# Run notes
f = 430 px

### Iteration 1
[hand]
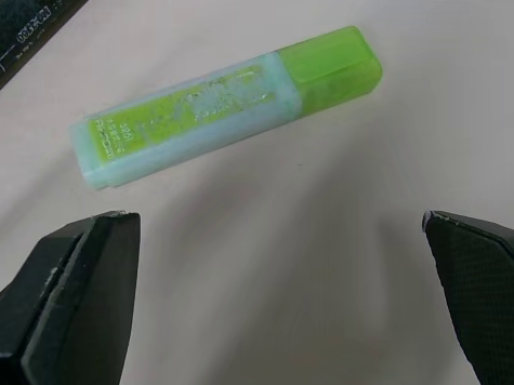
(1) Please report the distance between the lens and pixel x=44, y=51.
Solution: Roughly 15.1 centimeters.

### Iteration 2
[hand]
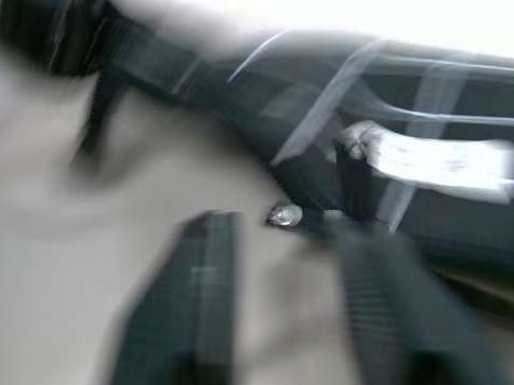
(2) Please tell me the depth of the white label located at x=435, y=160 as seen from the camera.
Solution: Roughly 13.9 centimeters.
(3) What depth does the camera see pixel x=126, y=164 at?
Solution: Roughly 19.6 centimeters.
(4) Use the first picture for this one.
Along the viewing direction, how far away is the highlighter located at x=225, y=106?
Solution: Roughly 13.6 centimeters.
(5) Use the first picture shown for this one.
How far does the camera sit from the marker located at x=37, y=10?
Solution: Roughly 14.0 centimeters.
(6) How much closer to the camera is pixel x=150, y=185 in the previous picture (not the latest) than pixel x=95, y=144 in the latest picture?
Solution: 6.8 centimeters.
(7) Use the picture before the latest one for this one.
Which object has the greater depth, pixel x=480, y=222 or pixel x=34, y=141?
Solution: Pixel x=34, y=141.
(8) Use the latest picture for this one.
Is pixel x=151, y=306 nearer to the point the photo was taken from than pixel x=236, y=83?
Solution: Yes.
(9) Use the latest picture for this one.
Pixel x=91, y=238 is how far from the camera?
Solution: Roughly 17.4 centimeters.
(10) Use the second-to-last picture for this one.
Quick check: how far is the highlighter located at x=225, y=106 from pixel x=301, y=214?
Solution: Roughly 4.2 centimeters.
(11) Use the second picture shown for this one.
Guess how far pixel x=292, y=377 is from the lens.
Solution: Roughly 11.9 centimeters.
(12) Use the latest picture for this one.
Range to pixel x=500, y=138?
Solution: Roughly 14.3 centimeters.
